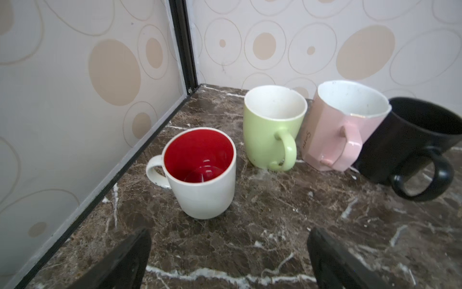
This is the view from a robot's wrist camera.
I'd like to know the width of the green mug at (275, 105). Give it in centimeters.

7.0

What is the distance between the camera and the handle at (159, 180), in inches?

8.7

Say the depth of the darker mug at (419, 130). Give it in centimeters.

18.6

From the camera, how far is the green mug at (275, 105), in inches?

9.9

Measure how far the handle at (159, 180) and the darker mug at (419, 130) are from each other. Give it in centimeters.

32.3

